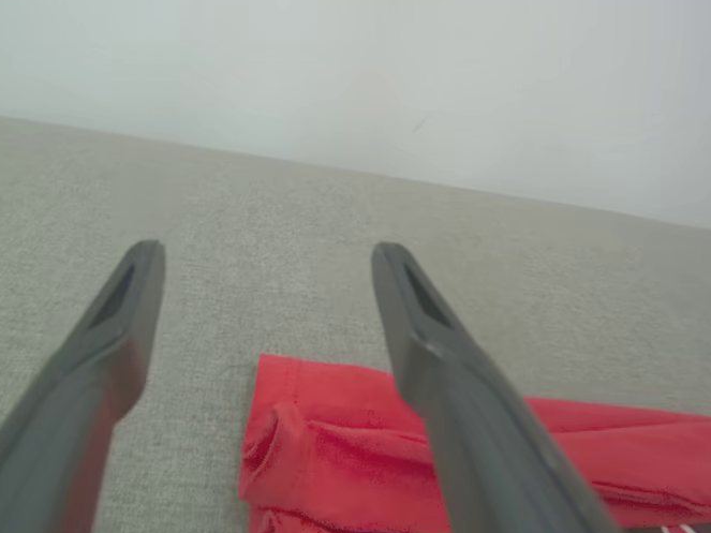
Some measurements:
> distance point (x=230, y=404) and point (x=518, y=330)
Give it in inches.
Close to 6.8 inches.
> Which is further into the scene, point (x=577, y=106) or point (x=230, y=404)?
That's point (x=577, y=106).
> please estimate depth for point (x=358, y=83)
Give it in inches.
Depth: 23.3 inches.
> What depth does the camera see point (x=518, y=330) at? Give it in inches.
Close to 12.3 inches.
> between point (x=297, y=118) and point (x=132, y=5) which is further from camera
Point (x=297, y=118) is farther.
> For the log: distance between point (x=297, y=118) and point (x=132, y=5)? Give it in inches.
Around 8.6 inches, point to point.
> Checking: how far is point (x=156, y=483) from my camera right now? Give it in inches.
Estimated at 7.2 inches.
